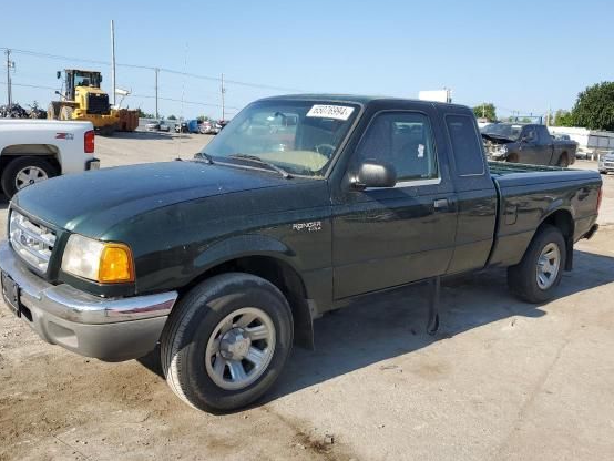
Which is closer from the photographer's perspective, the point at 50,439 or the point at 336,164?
the point at 50,439

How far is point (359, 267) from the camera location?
402 centimetres

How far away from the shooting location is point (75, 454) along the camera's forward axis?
3.01m

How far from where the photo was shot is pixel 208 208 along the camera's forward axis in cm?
329

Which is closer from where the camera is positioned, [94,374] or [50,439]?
[50,439]

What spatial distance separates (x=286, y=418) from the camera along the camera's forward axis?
137 inches

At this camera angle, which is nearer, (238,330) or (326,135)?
(238,330)

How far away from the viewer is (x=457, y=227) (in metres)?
4.65

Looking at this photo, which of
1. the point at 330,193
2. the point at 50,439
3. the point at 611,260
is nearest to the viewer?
the point at 50,439

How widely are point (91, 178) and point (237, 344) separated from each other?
1.45m

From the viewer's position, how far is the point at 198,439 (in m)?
3.21

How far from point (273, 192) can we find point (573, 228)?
4.03 m

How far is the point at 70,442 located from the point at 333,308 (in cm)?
180

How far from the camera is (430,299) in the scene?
482cm

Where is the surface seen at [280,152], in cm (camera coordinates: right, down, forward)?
(-18, -55, 417)

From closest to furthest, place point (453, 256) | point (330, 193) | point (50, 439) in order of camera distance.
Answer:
point (50, 439)
point (330, 193)
point (453, 256)

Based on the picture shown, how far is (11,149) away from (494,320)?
7.78 metres

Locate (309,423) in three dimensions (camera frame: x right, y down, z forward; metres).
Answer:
(0.02, 1.13, 3.41)

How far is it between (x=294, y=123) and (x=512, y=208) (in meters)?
2.23

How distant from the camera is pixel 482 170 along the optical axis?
16.3 ft

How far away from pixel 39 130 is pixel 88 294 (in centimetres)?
722

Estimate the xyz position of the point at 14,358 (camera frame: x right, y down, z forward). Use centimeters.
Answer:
(-201, 88, 406)

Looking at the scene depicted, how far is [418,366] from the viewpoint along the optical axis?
429 cm
